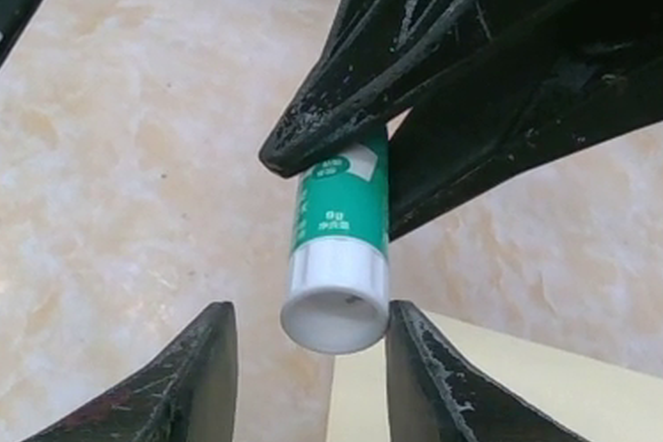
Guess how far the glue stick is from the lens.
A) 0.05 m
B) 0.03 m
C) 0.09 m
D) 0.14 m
D
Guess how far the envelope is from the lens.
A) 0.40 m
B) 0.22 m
A
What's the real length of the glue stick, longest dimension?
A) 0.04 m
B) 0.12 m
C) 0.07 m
A
